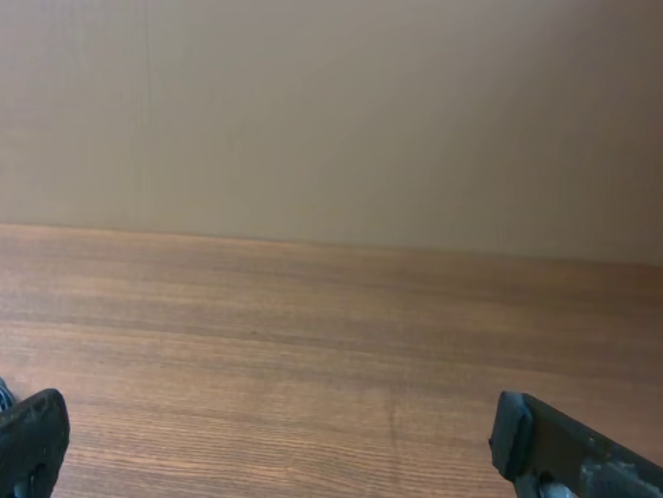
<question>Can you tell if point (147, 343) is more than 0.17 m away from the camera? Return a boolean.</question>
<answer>true</answer>
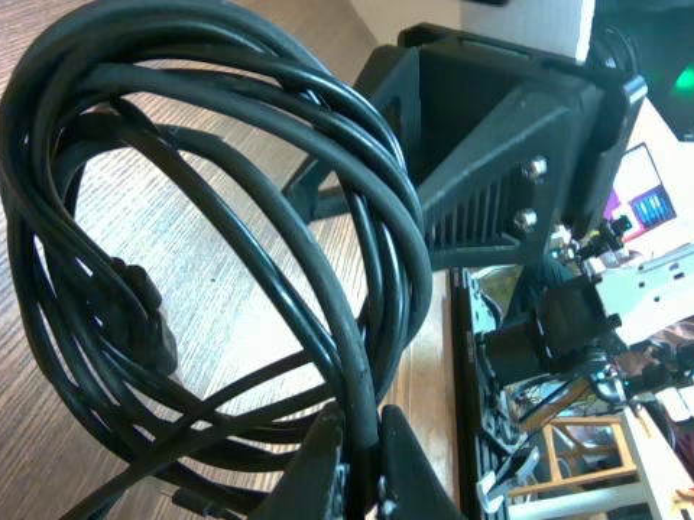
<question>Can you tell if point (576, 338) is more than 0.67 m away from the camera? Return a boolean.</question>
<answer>false</answer>
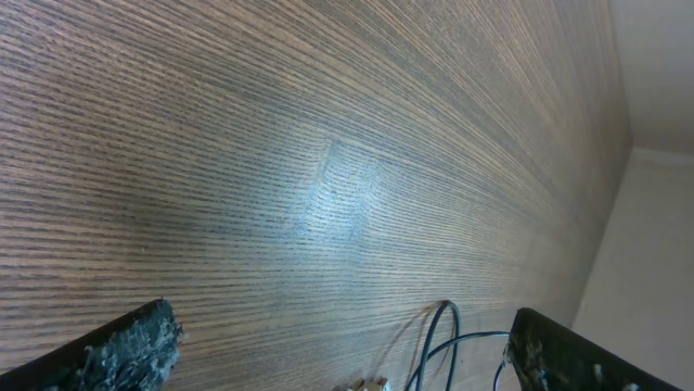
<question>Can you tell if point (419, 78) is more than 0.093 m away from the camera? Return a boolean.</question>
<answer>true</answer>
